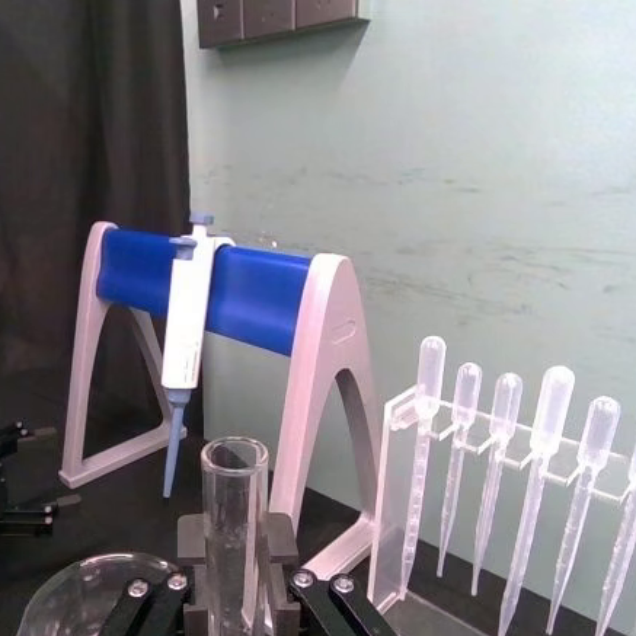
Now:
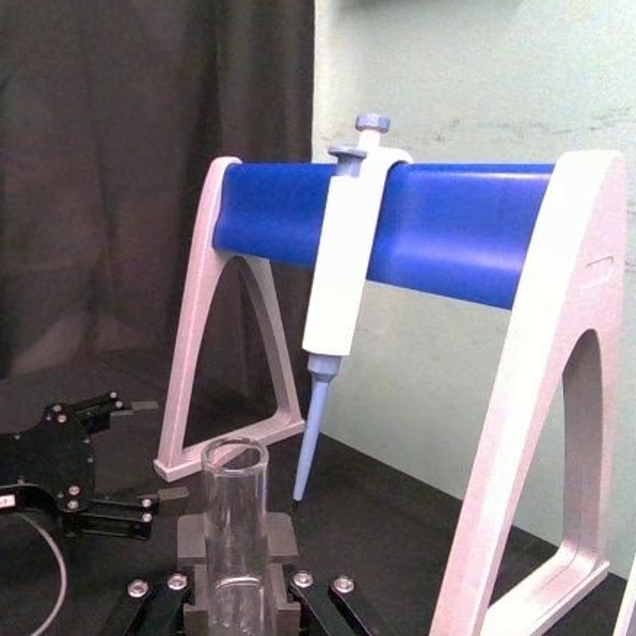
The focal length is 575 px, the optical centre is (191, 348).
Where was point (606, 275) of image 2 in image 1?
[351, 333]
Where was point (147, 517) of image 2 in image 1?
[49, 520]
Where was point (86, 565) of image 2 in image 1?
[3, 561]
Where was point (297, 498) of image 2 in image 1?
[166, 495]
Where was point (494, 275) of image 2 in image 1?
[281, 333]
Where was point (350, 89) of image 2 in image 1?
[219, 135]
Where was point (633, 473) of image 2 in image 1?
[446, 449]
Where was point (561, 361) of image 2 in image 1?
[323, 393]
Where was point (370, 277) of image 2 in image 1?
[207, 328]
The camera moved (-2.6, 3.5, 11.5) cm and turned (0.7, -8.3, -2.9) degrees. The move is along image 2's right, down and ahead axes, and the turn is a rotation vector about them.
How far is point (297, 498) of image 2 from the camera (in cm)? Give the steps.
Match in image 1: (166, 495)
Lens distortion: small
Without the rotation = (166, 495) rotated by (-0.7, 8.3, 2.9) degrees = (242, 504)
Disparity in x = 242 - 297 = -55 px
Pixels from centre = 242 - 191 = 51 px
Depth = (focal length * move right - pixels from centre * move ahead) / disparity = (575 * (-2.6) - 51 * 11.5) / (-55) = (-1495 - 586.5) / (-55) = -2081.5 / (-55) = 37.8 cm
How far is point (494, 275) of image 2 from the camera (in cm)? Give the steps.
Match in image 1: (281, 333)
Lens distortion: small
Without the rotation = (281, 333) rotated by (-0.7, 8.3, 2.9) degrees = (369, 347)
Disparity in x = 369 - 494 = -125 px
Pixels from centre = 369 - 191 = 178 px
Depth = (focal length * move right - pixels from centre * move ahead) / disparity = (575 * (-2.6) - 178 * 11.5) / (-125) = (-1495 - 2047) / (-125) = -3542 / (-125) = 28.3 cm
